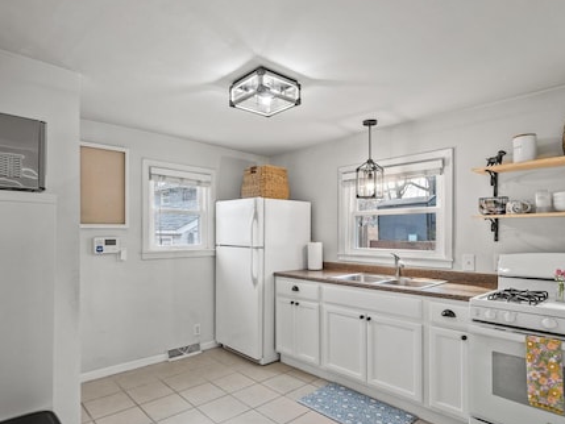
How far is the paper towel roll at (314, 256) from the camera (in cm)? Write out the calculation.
Edge pixels: (314, 241), (315, 270)
Actual span ≈ 31.6 cm
Span in pixels = √((315 − 314)² + (270 − 241)²) = 29 px
Focal length ≈ 370 px
Distance = focal length × actual span ÷ span in pixels = 370 × 31.6 ÷ 29 = 403.2 cm
